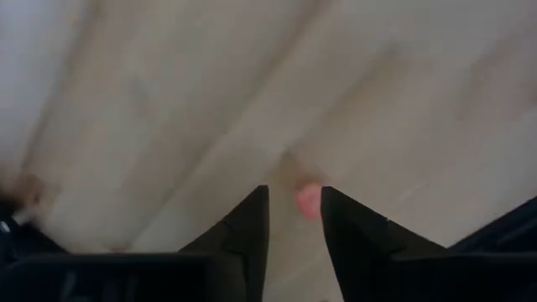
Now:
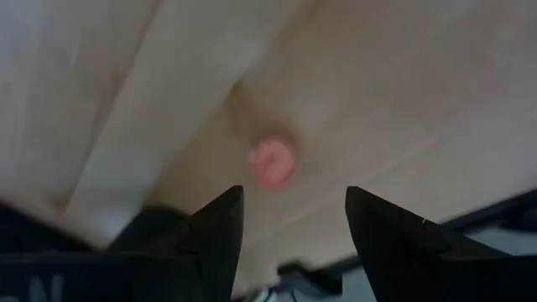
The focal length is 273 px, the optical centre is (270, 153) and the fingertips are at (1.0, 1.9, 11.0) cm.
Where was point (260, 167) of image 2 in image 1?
[304, 203]
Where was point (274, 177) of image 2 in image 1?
[313, 210]
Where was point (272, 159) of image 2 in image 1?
[311, 198]
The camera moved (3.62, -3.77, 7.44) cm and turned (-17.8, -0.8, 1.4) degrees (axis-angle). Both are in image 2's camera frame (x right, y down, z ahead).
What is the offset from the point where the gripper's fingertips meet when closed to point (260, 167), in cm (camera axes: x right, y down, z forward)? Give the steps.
Match in image 1: (304, 203)
Lens distortion: small
Without the rotation = (304, 203) rotated by (17.8, 0.8, -1.4) degrees = (308, 117)
Shift in y = 117 - 167 = -50 px
Pixels from centre = 117 - 153 = -36 px
Depth = (focal length * move down - pixels from centre * move ahead) / shift = (273 * (-3.77) - (-36) * 7.44) / (-50) = (-1029.21 - (-267.84)) / (-50) = -761.37 / (-50) = 15.2 cm
Right of the camera = (x - centre x) * depth / focal length = (260 - 270) * 15.2 / 273 = -0.6 cm
Down from the camera = (y - centre y) * depth / focal length = (167 - 153) * 15.2 / 273 = 0.8 cm
From the fingertips = (right, down, depth) - fingertips = (-0.6, 0.8, 15.2) - (1.0, 1.9, 11.0) = (-1.6, -1.1, 4.2) cm
Is that point where the fingertips would close? no
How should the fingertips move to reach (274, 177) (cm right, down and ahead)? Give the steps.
Match in image 1: (313, 210)
Lens distortion: small
Without the rotation = (313, 210) rotated by (17.8, 0.8, -1.4) degrees = (317, 123)
Shift in y = 123 - 177 = -54 px
Pixels from centre = 123 - 153 = -30 px
Depth = (focal length * move down - pixels from centre * move ahead) / shift = (273 * (-3.77) - (-30) * 7.44) / (-54) = (-1029.21 - (-223.2)) / (-54) = -806.01 / (-54) = 14.9 cm
Right of the camera = (x - centre x) * depth / focal length = (274 - 270) * 14.9 / 273 = 0.2 cm
Down from the camera = (y - centre y) * depth / focal length = (177 - 153) * 14.9 / 273 = 1.3 cm
From the fingertips = (right, down, depth) - fingertips = (0.2, 1.3, 14.9) - (1.0, 1.9, 11.0) = (-0.8, -0.6, 3.9) cm
Is that point where the fingertips would close? no
